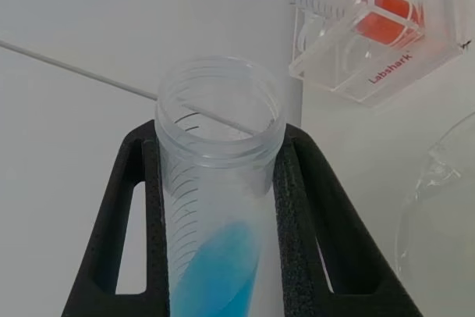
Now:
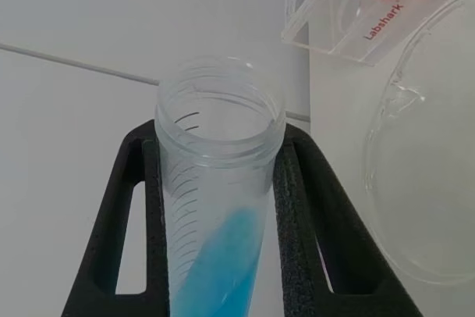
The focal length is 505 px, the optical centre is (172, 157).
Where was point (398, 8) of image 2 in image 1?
[407, 58]
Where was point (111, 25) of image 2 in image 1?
[112, 32]
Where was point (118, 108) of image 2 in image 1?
[113, 119]
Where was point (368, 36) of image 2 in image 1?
[373, 79]
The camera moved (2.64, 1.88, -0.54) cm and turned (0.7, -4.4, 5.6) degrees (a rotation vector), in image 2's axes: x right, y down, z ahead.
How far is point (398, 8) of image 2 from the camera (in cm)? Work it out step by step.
Same point in image 1: (407, 58)
Lens distortion: small
Without the rotation = (407, 58) rotated by (-0.7, 4.4, -5.6) degrees = (444, 35)
Disparity in x = 444 - 398 = 46 px
Pixels from centre = 444 - 172 = 272 px
Depth = (focal length × move right - pixels from centre × move ahead) / disparity = (505 × 2.64 - 272 × (-0.54)) / 46 = (1333.2 - (-146.88)) / 46 = 1480.08 / 46 = 32.2 cm
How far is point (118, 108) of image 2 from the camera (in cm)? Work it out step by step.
Same point in image 1: (113, 119)
Lens distortion: small
Without the rotation = (113, 119) rotated by (-0.7, 4.4, -5.6) degrees = (149, 129)
Disparity in x = 149 - 118 = 31 px
Pixels from centre = 149 - 172 = -23 px
Depth = (focal length × move right - pixels from centre × move ahead) / disparity = (505 × 2.64 - (-23) × (-0.54)) / 31 = (1333.2 - 12.42) / 31 = 1320.78 / 31 = 42.6 cm
